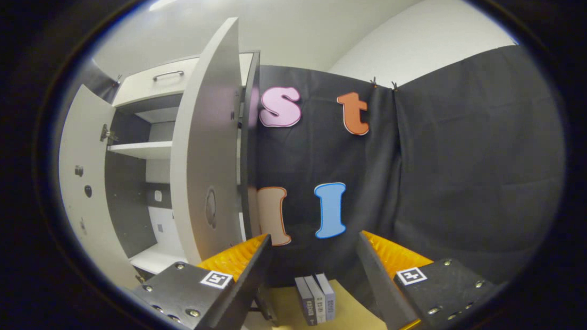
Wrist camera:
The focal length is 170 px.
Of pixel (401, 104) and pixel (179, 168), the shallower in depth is pixel (179, 168).
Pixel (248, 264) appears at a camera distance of 4 inches.
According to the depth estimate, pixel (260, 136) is 27 inches from the camera.
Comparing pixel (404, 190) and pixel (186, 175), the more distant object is pixel (404, 190).
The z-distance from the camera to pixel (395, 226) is 28 inches.
